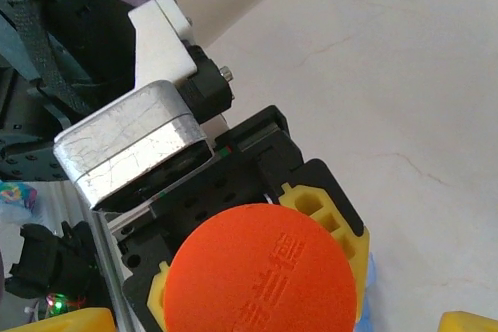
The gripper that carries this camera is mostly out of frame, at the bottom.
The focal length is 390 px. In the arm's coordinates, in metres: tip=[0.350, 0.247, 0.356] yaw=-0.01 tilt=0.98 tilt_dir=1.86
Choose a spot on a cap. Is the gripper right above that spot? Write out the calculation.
Cap: pixel (260, 303)
Going straight down, the gripper lands at: (279, 329)
Offset right in the picture ≈ -0.004 m
Offset up in the picture ≈ 0.006 m
Picture right, in the arm's axes = (cos(yaw), sin(yaw)) = (cos(-0.01), sin(-0.01)) = (1.000, -0.010)
Picture up, in the arm's axes = (-sin(yaw), cos(yaw)) = (0.010, 1.000)
Move = offset right × picture right + offset up × picture up = -0.004 × (1.000, -0.010) + 0.006 × (0.010, 1.000) = (-0.004, 0.006) m
Target = tip + move = (0.350, 0.247) + (-0.004, 0.006) = (0.346, 0.253) m
Length of the move = √((-0.004)² + 0.006²) = 0.007 m
Lined up (within 0.02 m)? 0.007 < 0.02, so yes
